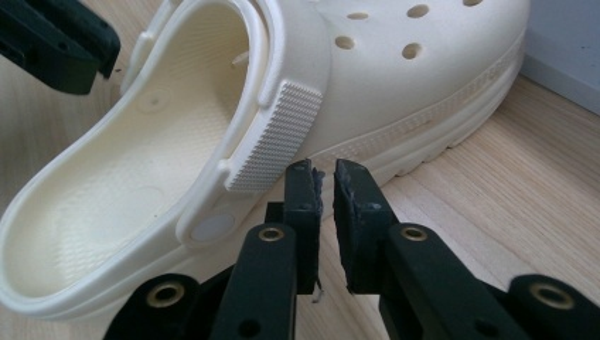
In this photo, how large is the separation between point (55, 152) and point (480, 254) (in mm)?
279

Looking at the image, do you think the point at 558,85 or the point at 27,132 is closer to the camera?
the point at 558,85

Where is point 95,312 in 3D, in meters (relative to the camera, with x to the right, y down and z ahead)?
(-0.070, 0.049, 0.105)

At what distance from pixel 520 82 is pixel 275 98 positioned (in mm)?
158

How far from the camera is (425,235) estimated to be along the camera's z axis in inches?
2.68

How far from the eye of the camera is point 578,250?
12.7 centimetres

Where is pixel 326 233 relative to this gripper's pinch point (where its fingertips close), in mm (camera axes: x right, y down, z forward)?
(5, 23, 41)

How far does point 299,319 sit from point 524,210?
11.3 cm

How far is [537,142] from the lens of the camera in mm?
151

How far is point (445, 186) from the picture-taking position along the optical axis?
0.151m

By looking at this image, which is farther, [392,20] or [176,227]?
[392,20]

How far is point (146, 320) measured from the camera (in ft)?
0.165

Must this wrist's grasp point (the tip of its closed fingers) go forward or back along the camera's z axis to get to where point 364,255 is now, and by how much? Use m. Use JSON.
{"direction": "back", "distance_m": 0.038}

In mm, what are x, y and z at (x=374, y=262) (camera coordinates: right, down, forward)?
(18, 22, 74)

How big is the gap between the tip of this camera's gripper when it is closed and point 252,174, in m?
0.031

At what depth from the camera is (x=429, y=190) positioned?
15.2cm

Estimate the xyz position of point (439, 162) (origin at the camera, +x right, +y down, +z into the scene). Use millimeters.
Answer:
(72, -4, 157)

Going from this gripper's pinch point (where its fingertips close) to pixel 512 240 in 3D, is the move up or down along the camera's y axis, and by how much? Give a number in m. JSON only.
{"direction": "down", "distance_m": 0.022}

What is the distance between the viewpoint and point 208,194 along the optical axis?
0.082 meters

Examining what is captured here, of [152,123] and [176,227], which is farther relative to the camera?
[152,123]

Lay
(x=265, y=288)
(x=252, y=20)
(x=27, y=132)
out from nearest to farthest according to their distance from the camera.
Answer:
(x=265, y=288) < (x=252, y=20) < (x=27, y=132)

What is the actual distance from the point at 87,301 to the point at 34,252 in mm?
43

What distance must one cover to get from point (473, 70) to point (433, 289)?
10.3 centimetres

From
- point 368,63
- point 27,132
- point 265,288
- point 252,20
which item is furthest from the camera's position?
point 27,132

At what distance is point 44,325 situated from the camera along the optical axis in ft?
0.541

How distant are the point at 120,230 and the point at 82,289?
34 millimetres

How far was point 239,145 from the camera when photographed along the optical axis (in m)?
0.088
